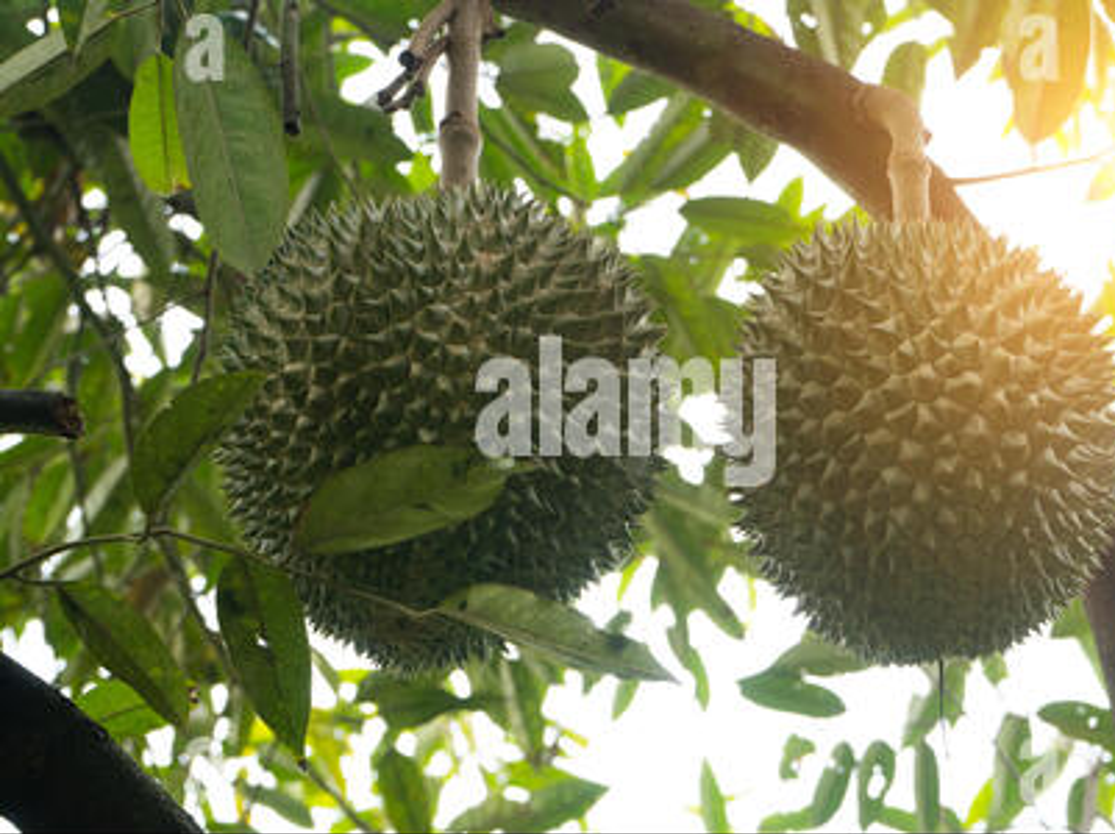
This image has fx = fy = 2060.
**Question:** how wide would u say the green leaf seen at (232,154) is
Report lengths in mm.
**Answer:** 41 millimeters

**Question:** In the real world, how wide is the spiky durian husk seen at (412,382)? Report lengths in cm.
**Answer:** 18.7 centimeters

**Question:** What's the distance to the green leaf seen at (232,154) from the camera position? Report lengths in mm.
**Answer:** 842 millimeters

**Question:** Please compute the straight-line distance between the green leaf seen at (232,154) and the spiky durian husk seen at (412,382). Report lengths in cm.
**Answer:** 11.9 centimeters

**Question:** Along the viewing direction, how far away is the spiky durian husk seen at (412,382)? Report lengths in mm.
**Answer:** 838 millimeters

